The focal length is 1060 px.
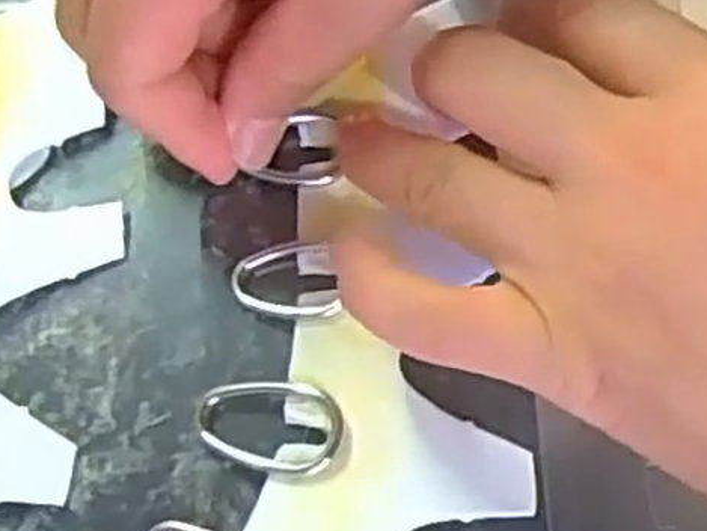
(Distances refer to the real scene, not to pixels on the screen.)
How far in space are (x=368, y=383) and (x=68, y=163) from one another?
0.092 metres

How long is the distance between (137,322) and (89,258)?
20mm

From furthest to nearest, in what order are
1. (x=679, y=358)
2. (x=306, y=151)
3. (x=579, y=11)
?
(x=306, y=151) > (x=579, y=11) > (x=679, y=358)

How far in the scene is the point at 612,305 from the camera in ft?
0.598

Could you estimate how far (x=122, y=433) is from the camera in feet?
0.776

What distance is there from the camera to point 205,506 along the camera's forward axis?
0.230 metres

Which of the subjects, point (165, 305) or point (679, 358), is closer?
point (679, 358)

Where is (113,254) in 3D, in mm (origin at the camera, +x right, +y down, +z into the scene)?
(-56, -3, 251)

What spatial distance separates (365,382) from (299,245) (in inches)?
1.44

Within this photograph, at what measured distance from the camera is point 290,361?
0.236 m

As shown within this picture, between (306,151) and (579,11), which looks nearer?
(579,11)

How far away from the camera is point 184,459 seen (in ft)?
0.766

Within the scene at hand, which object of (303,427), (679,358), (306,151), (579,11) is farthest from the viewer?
(306,151)

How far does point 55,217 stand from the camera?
252 mm

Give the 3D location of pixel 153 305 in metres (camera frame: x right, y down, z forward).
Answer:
(-0.046, 0.009, 0.246)

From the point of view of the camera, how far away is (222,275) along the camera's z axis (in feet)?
0.815

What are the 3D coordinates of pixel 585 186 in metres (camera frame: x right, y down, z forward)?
(0.041, -0.014, 0.189)

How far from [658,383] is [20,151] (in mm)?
160

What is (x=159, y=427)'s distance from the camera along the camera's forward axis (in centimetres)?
23.6

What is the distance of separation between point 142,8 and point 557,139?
3.21 inches

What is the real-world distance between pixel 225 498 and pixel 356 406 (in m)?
0.035

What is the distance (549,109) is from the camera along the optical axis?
19.9 cm

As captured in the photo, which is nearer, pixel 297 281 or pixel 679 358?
pixel 679 358
